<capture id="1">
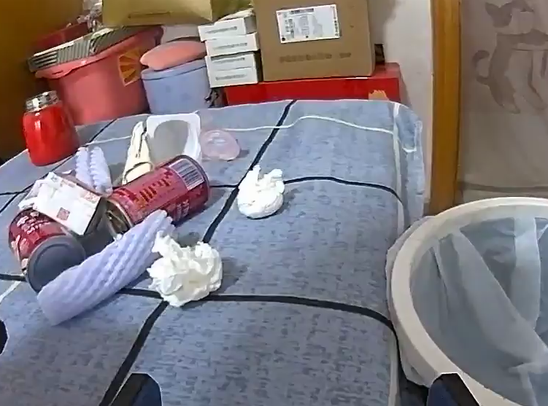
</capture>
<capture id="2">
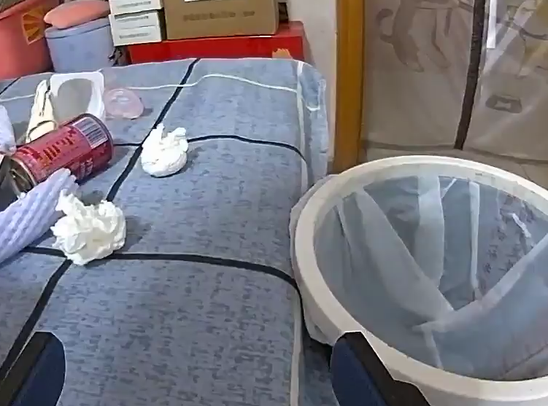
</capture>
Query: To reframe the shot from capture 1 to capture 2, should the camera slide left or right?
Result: right
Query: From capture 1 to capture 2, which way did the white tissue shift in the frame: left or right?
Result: left
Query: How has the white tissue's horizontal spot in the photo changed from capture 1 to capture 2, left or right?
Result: left
